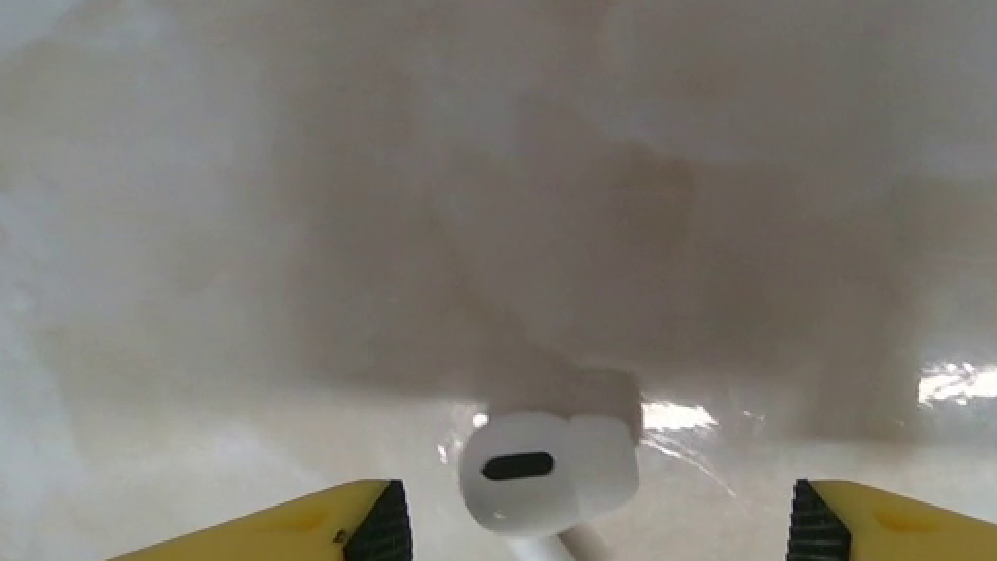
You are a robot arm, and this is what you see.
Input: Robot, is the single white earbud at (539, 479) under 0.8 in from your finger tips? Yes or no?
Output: Yes
